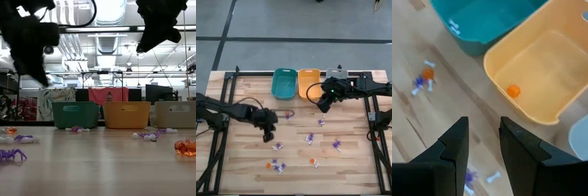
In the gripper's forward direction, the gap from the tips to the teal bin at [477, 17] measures thirty-two centimetres.
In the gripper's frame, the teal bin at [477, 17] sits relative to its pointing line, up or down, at eight centimetres up.
